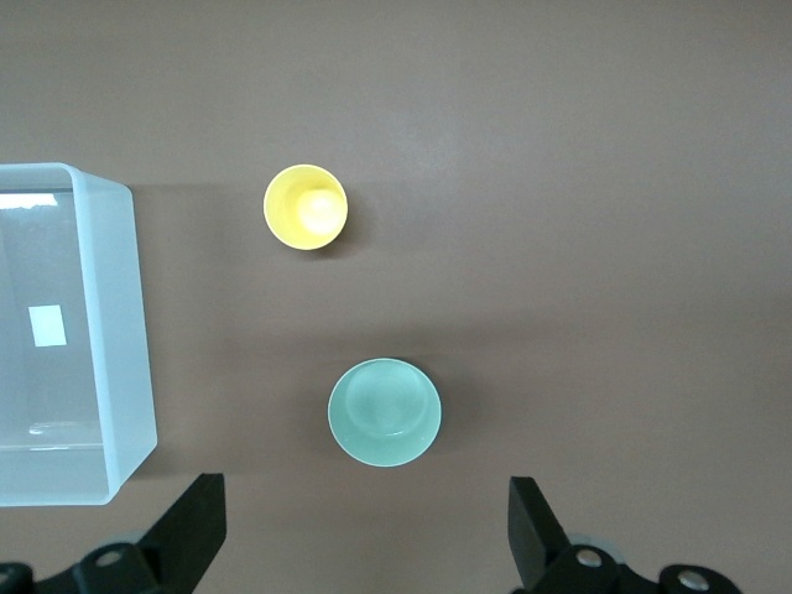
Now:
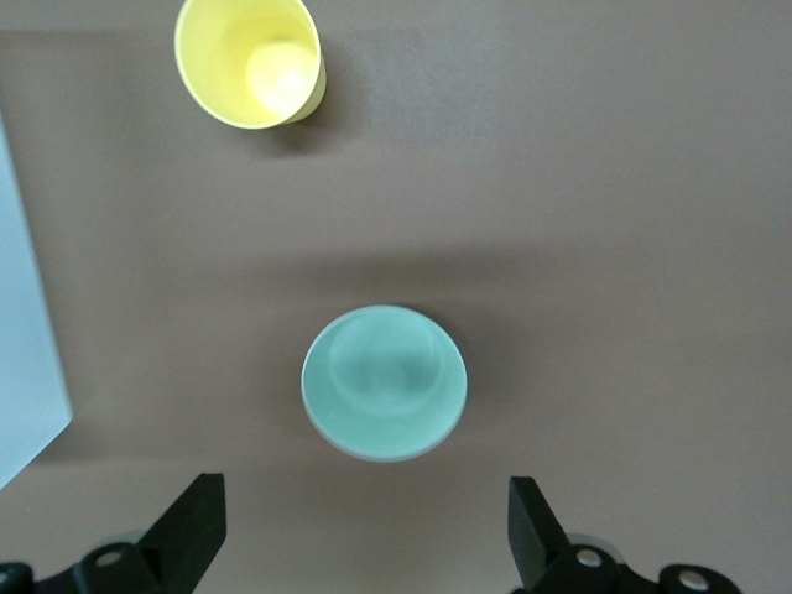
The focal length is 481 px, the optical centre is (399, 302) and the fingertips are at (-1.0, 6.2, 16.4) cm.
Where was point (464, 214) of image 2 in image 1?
[439, 296]
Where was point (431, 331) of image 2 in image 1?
[417, 376]
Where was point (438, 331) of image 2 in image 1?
[422, 376]
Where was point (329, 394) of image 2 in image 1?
[346, 422]
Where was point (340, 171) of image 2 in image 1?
[356, 269]
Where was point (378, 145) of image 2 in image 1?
[380, 252]
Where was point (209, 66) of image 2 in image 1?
[278, 210]
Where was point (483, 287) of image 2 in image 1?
[453, 345]
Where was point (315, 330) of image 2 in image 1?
[337, 376]
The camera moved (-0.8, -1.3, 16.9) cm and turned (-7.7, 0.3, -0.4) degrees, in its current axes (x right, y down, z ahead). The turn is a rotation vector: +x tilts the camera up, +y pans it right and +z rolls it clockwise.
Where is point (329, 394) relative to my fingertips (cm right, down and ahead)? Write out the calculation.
Same point in image 1: (346, 422)
Lens distortion: small
Corrected for the turn = (346, 422) rotated by (7.7, -0.3, 0.4) degrees = (344, 355)
Shift in y = 355 - 394 = -39 px
Pixels from centre = 355 - 302 = 53 px
Depth = (focal length * move down - pixels from centre * move ahead) / shift = (481 * (-1.3) - 53 * 16.9) / (-39) = (-625.3 - 895.7) / (-39) = -1521 / (-39) = 39.0 cm
Right of the camera = (x - centre x) * depth / focal length = (329 - 399) * 39.0 / 481 = -5.7 cm
Down from the camera = (y - centre y) * depth / focal length = (394 - 302) * 39.0 / 481 = 7.5 cm
Offset = (right, down, depth) - fingertips = (-5.7, 7.5, 39.0) - (-1.0, 6.2, 16.4) = (-4.7, 1.3, 22.6) cm
Between the fingers? no
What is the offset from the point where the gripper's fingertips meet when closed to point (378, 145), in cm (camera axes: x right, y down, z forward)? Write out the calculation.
Same point in image 1: (380, 252)
Lens distortion: small
Corrected for the turn = (380, 252) rotated by (7.7, -0.3, 0.4) degrees = (378, 185)
Shift in y = 185 - 145 = 40 px
Pixels from centre = 185 - 302 = -117 px
Depth = (focal length * move down - pixels from centre * move ahead) / shift = (481 * (-1.3) - (-117) * 16.9) / 40 = (-625.3 - (-1977.3)) / 40 = 1352 / 40 = 33.8 cm
Right of the camera = (x - centre x) * depth / focal length = (378 - 399) * 33.8 / 481 = -1.5 cm
Down from the camera = (y - centre y) * depth / focal length = (145 - 302) * 33.8 / 481 = -11.0 cm
Offset = (right, down, depth) - fingertips = (-1.5, -11.0, 33.8) - (-1.0, 6.2, 16.4) = (-0.5, -17.2, 17.4) cm
Between the fingers? no
